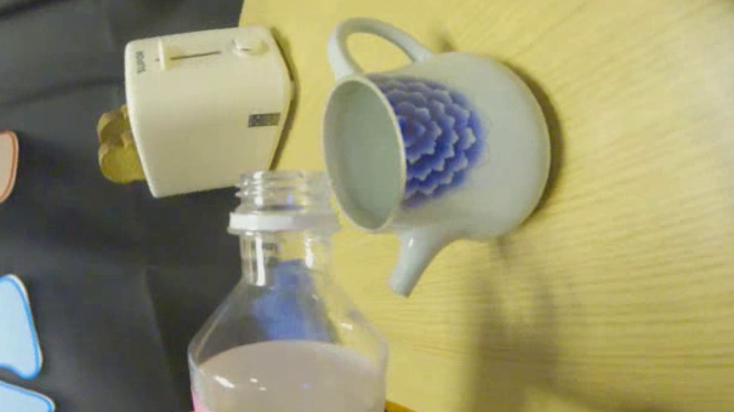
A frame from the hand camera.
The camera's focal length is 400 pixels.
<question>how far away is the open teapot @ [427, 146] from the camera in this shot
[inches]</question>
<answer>4.9in</answer>
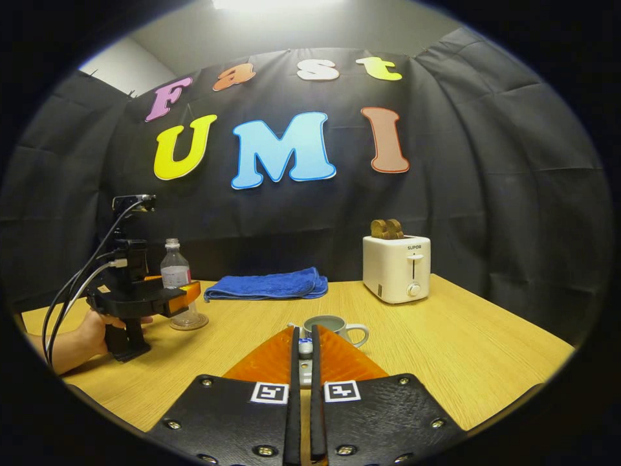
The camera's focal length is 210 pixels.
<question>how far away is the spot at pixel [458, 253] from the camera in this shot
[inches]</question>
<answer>22.9in</answer>
